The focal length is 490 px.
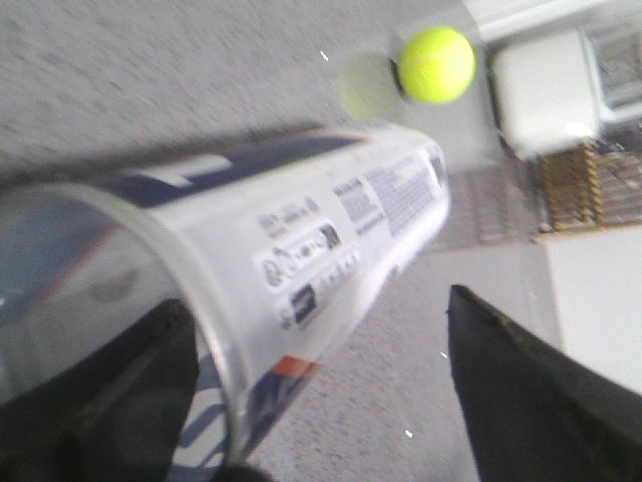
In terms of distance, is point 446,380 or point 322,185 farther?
point 446,380

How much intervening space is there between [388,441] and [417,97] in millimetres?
288

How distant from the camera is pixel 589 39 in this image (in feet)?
2.839

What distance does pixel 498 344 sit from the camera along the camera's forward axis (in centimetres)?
9.2

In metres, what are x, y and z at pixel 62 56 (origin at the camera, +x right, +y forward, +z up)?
(-0.083, 0.160, 0.052)

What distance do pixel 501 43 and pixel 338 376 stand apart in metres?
0.869

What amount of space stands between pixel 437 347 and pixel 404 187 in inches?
9.49

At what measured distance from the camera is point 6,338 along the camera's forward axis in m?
0.126

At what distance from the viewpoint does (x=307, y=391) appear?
0.785 feet

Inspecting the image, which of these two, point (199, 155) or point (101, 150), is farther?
point (199, 155)

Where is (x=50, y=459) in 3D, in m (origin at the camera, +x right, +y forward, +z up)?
(-0.034, 0.061, -0.030)

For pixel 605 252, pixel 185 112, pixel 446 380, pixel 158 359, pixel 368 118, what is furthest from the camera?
pixel 605 252

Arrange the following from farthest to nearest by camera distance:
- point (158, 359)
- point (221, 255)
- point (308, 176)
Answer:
point (308, 176) → point (221, 255) → point (158, 359)

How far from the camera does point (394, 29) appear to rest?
450 mm

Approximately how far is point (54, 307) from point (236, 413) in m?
0.062

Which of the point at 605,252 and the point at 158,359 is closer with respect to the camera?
the point at 158,359

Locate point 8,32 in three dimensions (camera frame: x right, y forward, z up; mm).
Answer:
(-92, 146, 55)

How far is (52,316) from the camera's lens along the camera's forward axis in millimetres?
135

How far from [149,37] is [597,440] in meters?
0.193

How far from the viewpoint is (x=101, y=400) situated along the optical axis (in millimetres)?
73

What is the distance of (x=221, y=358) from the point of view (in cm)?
10.4

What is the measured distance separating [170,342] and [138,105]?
11.6cm

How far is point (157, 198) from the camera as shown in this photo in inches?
4.50
